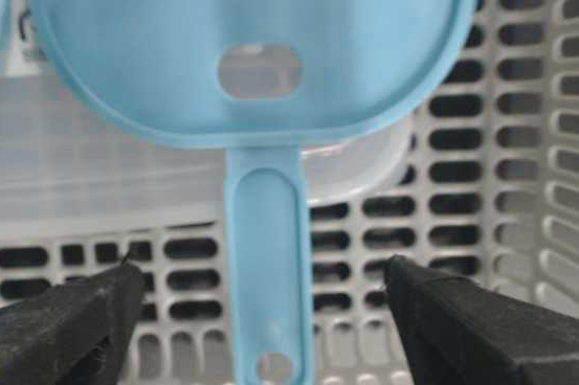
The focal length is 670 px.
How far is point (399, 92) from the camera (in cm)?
19.1
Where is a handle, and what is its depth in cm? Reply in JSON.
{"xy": [270, 293], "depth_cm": 20.6}
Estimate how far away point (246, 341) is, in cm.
20.9
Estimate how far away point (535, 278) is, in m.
0.280
